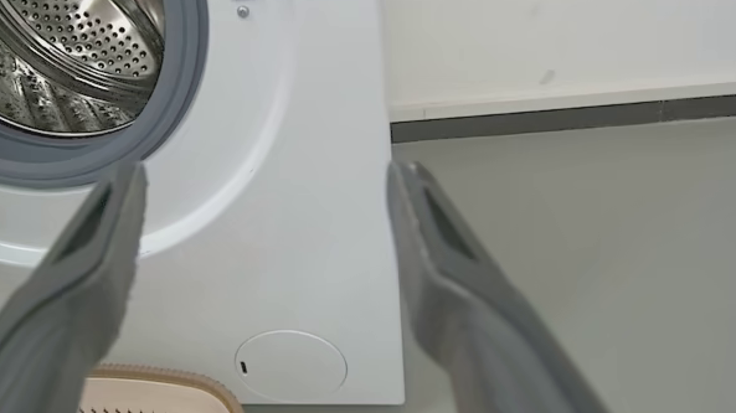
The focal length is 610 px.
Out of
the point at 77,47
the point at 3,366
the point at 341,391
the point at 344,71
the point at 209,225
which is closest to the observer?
the point at 3,366

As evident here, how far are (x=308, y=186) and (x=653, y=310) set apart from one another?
50.5 centimetres

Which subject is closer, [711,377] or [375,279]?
[375,279]

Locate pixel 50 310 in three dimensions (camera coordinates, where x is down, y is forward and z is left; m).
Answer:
(0.014, 0.076, 0.041)

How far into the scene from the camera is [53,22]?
794mm

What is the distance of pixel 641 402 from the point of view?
0.710 meters

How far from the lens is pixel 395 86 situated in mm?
1089

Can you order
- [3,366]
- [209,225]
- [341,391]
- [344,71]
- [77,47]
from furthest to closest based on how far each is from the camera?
[77,47]
[341,391]
[209,225]
[344,71]
[3,366]

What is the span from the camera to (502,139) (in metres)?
1.147

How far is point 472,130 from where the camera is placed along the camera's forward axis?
1138 mm

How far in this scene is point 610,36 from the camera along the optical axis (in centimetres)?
105.5

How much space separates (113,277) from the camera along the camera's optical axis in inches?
3.40

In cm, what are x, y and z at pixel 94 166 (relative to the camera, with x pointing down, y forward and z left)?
(-3.4, 51.0, 24.0)

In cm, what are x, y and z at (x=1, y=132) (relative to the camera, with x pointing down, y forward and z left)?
(-7.0, 54.4, 35.5)

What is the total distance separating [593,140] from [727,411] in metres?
0.528

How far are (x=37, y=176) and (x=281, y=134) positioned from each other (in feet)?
0.772

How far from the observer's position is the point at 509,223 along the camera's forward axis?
0.956 meters

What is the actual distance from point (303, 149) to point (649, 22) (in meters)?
0.787

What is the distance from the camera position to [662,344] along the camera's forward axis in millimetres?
770

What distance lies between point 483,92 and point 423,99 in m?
0.100

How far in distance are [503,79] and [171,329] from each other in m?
0.727

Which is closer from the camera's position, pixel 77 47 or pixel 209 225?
pixel 209 225
